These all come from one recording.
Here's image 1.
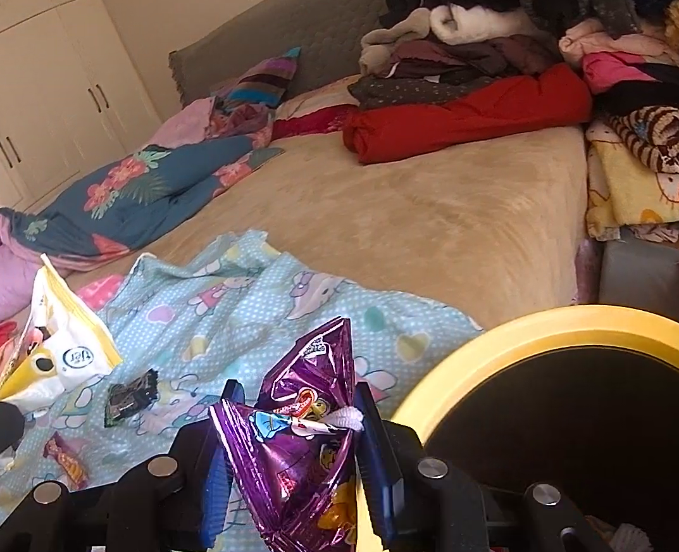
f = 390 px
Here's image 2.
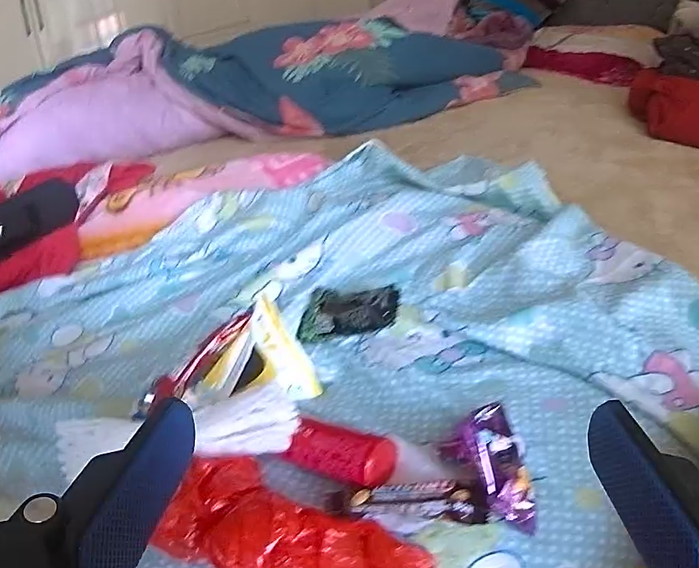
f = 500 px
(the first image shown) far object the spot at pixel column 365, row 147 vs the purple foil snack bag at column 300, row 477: the spot at pixel column 365, row 147
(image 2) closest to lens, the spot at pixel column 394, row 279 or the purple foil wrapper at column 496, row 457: the purple foil wrapper at column 496, row 457
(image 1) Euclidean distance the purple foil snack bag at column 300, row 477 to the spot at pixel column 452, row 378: 15.1 centimetres
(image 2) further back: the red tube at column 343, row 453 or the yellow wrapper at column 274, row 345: the yellow wrapper
